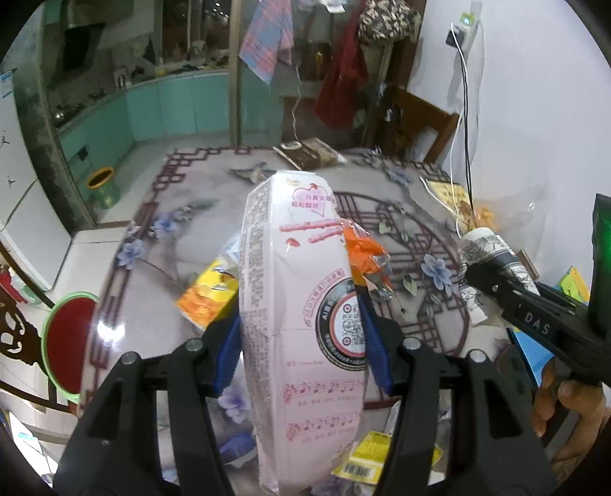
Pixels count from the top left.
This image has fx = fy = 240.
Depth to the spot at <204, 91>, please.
73.3 inches
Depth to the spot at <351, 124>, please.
41.1 inches
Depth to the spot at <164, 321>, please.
10.9 inches
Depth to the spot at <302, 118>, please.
39.4 inches
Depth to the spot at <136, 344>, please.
9.6 inches
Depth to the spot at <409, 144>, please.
32.4 inches
